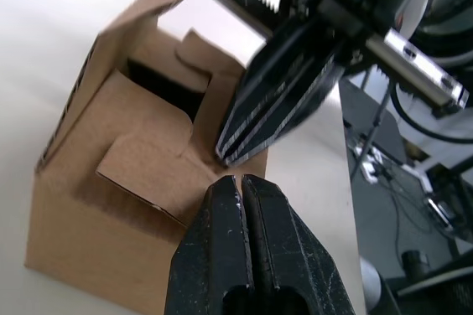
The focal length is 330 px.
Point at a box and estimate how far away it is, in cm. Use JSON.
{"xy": [127, 167], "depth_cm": 8.8}
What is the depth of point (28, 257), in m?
0.121
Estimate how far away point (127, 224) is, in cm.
9.0
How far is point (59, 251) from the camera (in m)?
0.110
